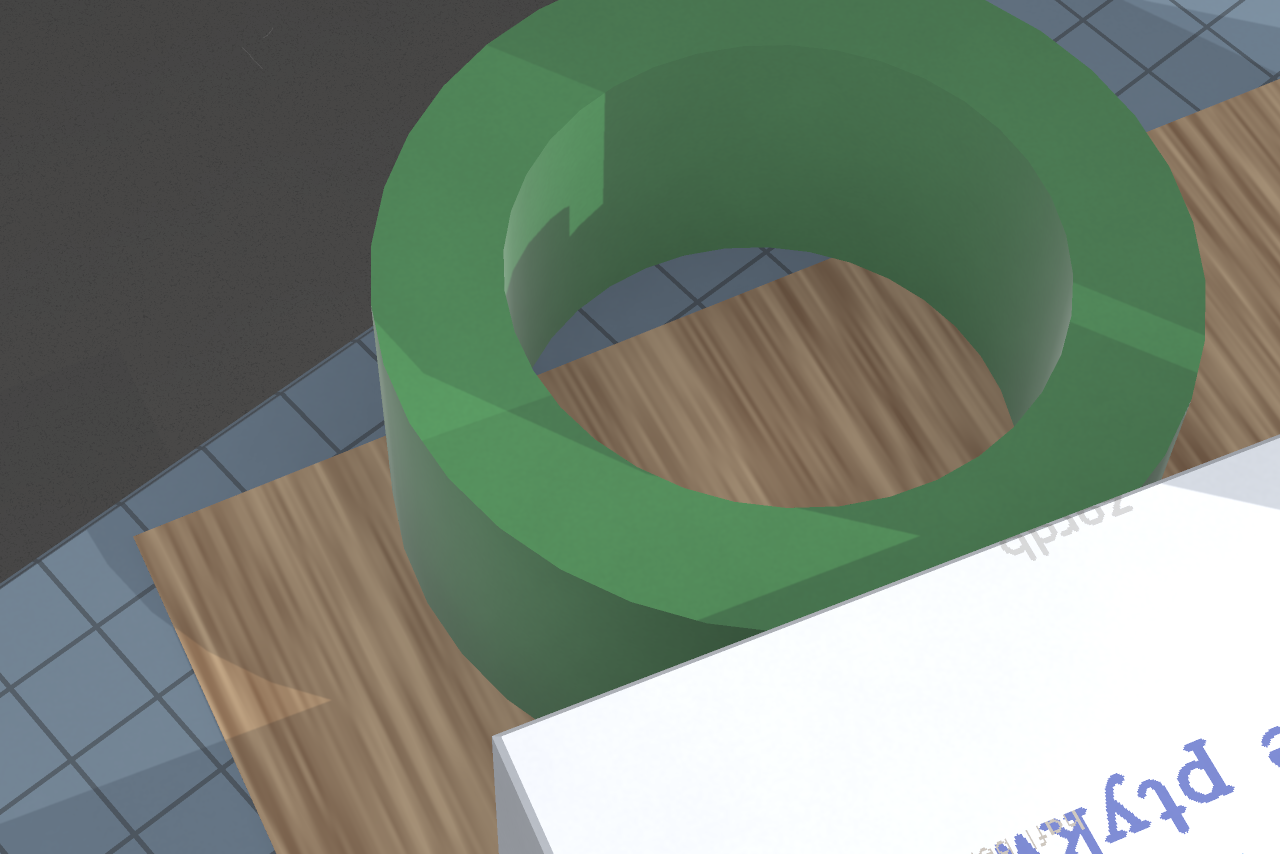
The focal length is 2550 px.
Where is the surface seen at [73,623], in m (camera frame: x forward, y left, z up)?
(0.362, 0.081, -0.028)

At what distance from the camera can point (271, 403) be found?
1.256 ft

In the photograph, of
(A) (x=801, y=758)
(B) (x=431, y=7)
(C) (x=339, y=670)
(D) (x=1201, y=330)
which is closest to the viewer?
(A) (x=801, y=758)

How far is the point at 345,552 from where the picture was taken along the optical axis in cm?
36.9

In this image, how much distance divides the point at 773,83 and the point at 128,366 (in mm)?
1134

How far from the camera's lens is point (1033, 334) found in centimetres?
36.6

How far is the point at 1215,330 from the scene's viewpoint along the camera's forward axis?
1.292 feet

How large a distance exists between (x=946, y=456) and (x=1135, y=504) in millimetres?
89

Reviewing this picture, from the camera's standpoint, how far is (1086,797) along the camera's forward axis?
0.892 feet

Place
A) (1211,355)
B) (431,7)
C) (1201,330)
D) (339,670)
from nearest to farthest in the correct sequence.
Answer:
(1201,330) < (339,670) < (1211,355) < (431,7)

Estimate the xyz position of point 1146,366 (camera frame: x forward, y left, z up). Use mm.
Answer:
(332, -66, 8)

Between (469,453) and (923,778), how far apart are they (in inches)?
3.13

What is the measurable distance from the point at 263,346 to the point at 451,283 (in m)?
1.15

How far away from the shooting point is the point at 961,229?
0.38 metres

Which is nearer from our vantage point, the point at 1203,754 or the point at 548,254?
the point at 1203,754

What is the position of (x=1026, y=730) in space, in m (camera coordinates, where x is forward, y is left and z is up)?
(0.276, -0.042, -0.033)

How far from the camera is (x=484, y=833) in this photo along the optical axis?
0.35m

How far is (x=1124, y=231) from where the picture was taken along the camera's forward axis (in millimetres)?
344

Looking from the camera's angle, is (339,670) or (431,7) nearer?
(339,670)

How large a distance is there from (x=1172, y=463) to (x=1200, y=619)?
10.0 cm

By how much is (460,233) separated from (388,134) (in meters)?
1.23

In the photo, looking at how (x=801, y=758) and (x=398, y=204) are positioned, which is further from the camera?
(x=398, y=204)

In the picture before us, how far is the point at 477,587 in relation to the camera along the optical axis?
1.107ft
